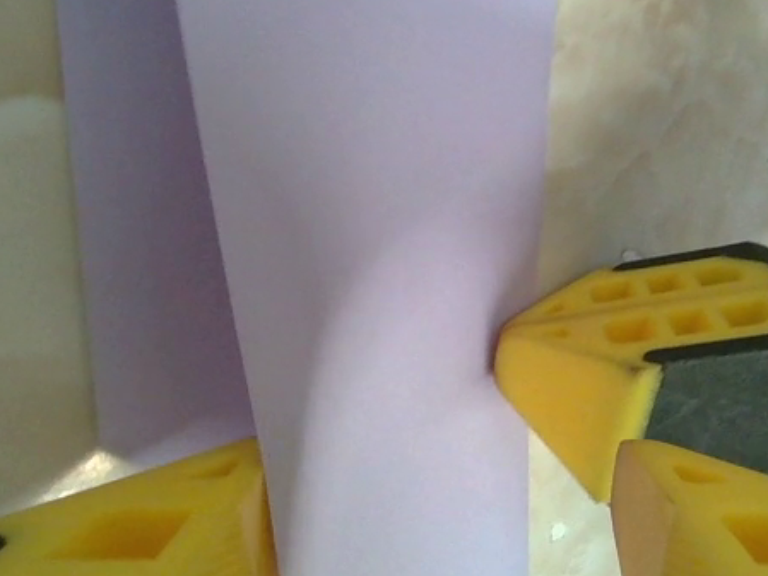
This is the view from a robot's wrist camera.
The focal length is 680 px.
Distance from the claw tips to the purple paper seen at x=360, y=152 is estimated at 5.8 cm.
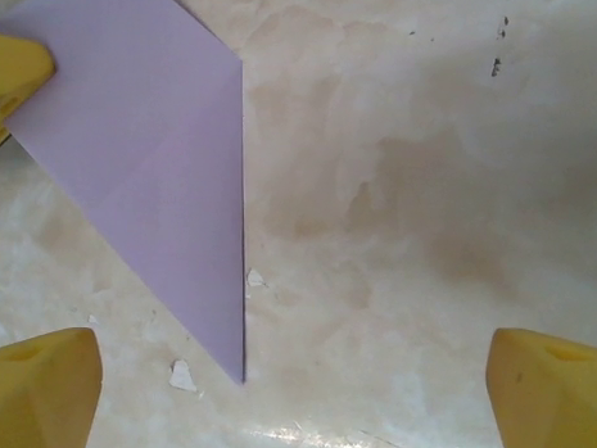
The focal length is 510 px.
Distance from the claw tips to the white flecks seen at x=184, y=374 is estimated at 14.4 cm.
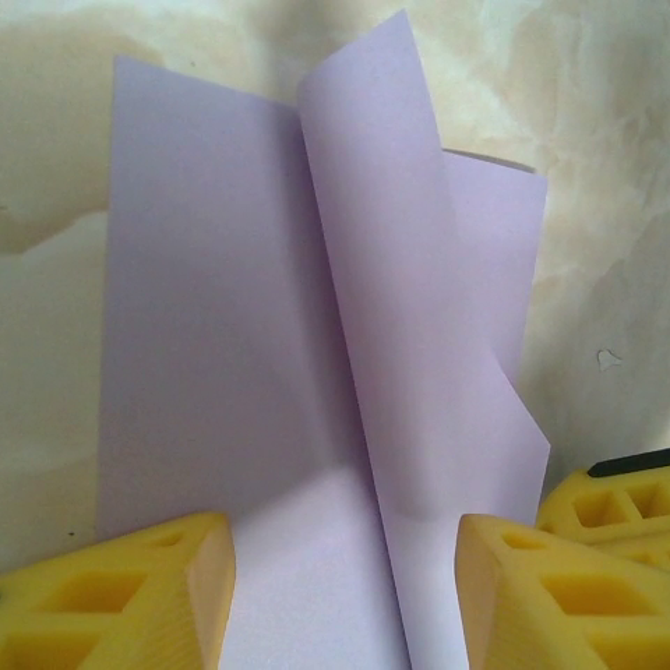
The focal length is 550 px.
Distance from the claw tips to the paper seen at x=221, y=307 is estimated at 4.4 cm.
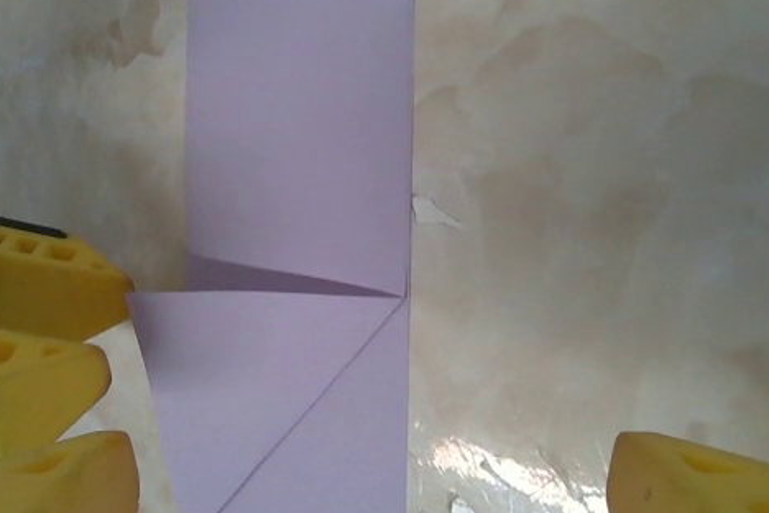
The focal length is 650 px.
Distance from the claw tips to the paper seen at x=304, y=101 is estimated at 12.1 cm.
